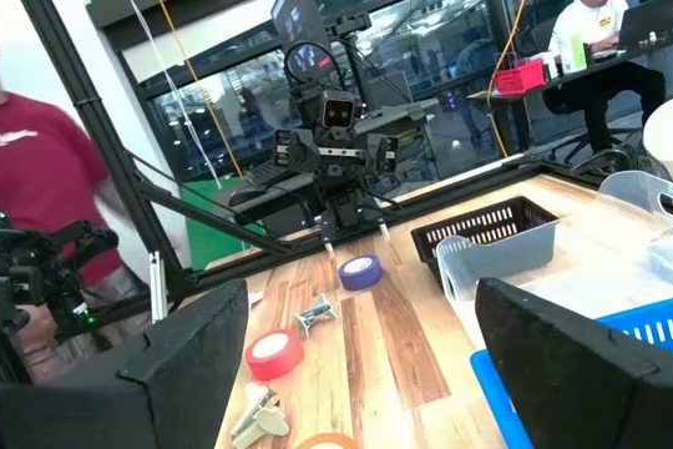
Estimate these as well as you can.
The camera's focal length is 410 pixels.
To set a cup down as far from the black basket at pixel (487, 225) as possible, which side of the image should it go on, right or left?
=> left
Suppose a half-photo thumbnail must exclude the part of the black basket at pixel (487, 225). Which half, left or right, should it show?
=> left
